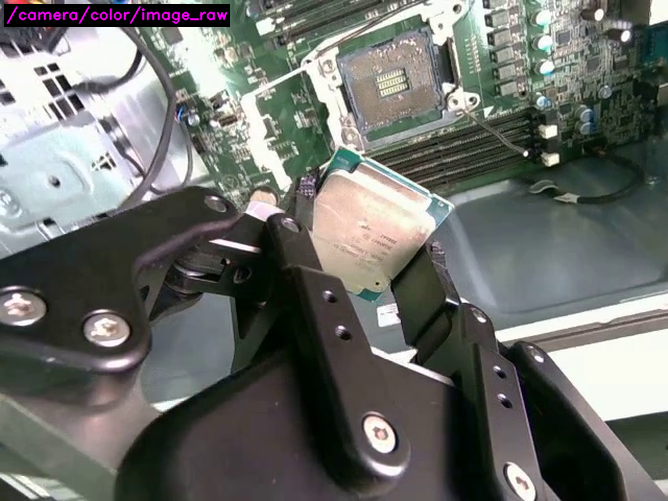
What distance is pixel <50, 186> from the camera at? approx. 22.3 cm
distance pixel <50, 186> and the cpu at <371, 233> approx. 18.6 cm
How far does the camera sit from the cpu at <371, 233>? approx. 14.8 cm
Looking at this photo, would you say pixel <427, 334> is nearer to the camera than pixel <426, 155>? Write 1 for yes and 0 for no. 1
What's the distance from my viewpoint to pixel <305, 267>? approx. 9.6 cm
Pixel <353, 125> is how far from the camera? approx. 27.8 cm
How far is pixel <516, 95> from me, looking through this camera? approx. 26.7 cm
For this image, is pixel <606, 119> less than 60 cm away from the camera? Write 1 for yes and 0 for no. 1
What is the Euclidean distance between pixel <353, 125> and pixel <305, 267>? approx. 20.3 cm
